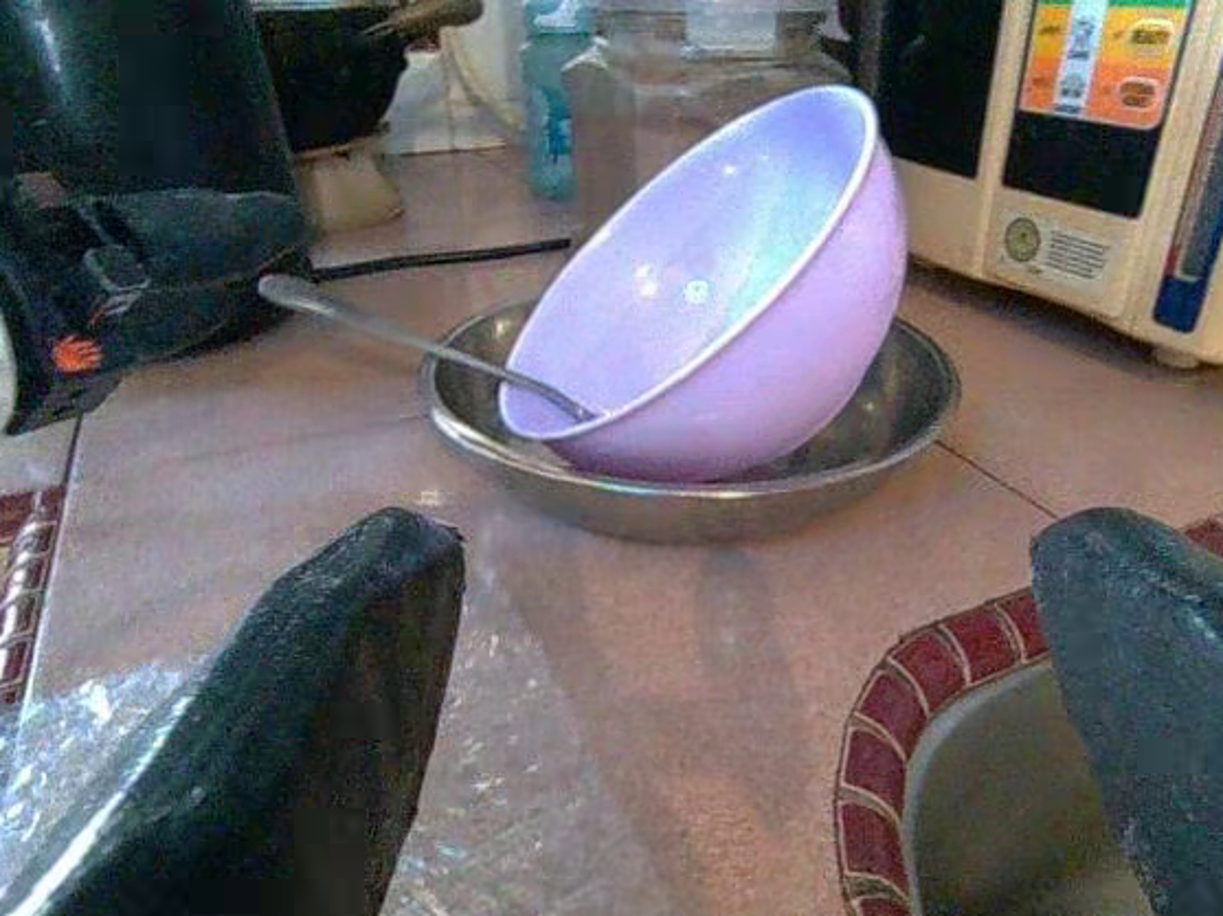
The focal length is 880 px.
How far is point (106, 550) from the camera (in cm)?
26.1
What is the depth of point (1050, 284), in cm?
37.5
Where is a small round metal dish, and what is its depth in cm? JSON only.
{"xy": [896, 414], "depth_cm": 29.4}
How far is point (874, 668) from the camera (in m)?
0.22
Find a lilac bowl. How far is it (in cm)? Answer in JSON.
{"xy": [800, 211], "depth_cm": 29.5}
